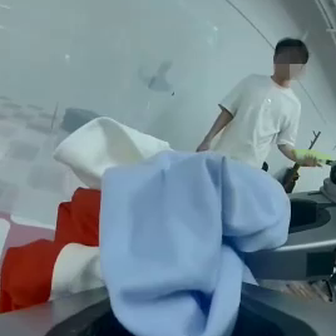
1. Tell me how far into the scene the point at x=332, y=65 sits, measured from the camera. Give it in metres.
2.17 m.
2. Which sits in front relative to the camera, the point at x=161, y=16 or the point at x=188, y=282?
The point at x=188, y=282.
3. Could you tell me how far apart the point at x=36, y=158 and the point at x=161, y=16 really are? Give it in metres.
1.56 m.
